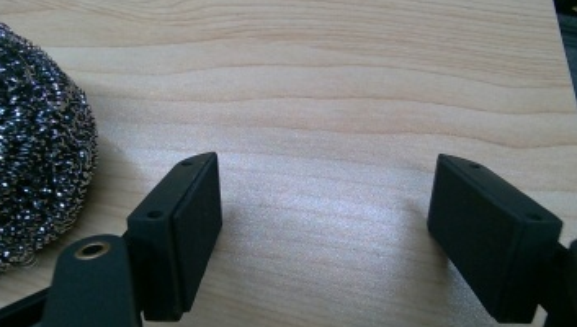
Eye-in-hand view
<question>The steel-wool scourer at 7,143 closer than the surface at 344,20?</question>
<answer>yes</answer>
